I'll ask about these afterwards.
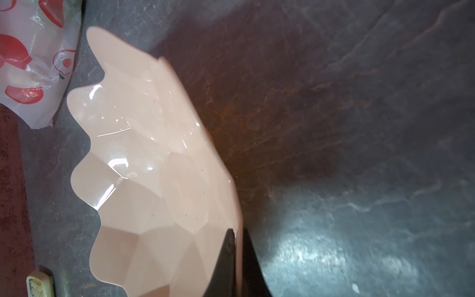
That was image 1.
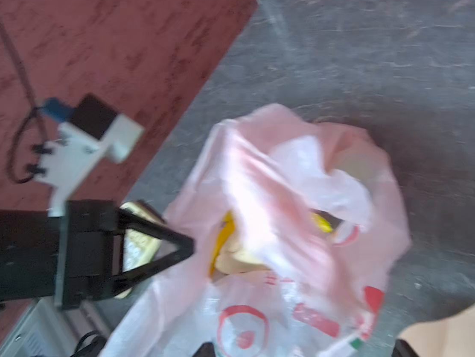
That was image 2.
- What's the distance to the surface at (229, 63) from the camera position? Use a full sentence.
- From the look of it, the surface at (229, 63) is 65.1 cm from the camera.
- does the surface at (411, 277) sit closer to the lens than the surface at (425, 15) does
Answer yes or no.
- yes
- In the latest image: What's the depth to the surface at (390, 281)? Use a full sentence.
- The surface at (390, 281) sits 29.5 cm from the camera.
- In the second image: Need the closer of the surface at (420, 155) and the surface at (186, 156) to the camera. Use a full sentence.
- When the surface at (420, 155) and the surface at (186, 156) are compared by distance to the camera, the closer is the surface at (420, 155).
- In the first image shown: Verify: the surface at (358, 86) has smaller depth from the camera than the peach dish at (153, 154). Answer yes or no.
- yes
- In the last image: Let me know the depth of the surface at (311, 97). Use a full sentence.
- Along the camera's viewing axis, the surface at (311, 97) is 48.0 cm out.
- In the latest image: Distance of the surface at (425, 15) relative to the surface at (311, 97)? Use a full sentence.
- The estimated distance from the surface at (425, 15) to the surface at (311, 97) is 21.9 cm.
